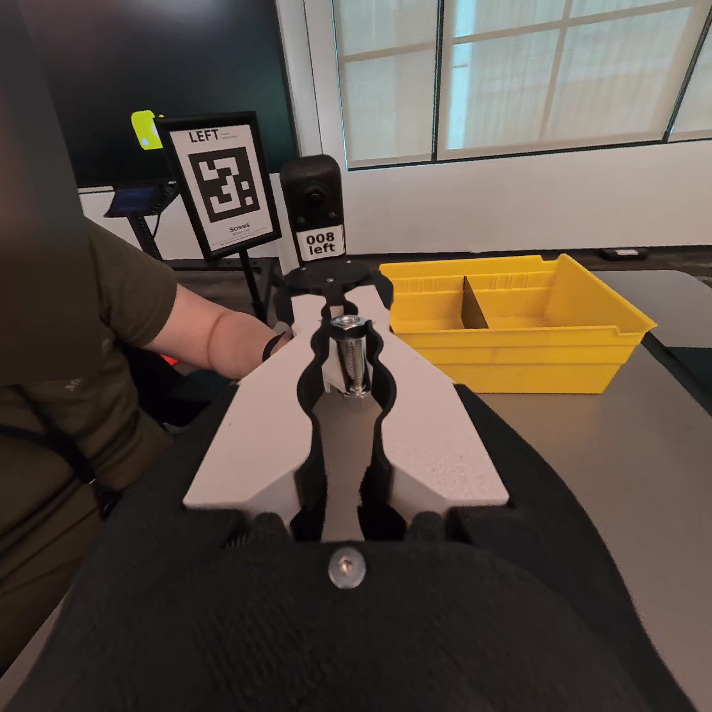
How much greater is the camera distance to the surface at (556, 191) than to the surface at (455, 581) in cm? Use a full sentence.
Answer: From the viewpoint, the surface at (556, 191) is farther than the surface at (455, 581) by approximately 235.8 centimetres.
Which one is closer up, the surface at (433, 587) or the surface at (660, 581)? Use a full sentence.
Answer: Between the surface at (433, 587) and the surface at (660, 581), the one that comes first in depth is the surface at (433, 587).
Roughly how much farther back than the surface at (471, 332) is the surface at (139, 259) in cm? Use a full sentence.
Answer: The additional distance from the camera to the surface at (139, 259), beyond the surface at (471, 332), is 5.8 centimetres.
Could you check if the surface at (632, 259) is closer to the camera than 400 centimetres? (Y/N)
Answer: Y
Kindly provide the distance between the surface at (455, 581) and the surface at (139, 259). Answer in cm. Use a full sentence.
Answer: The real-world distance between the surface at (455, 581) and the surface at (139, 259) is approximately 47.8 centimetres.
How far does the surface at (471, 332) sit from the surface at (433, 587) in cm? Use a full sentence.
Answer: The surface at (471, 332) lies at a distance from the surface at (433, 587) of about 31.2 centimetres.
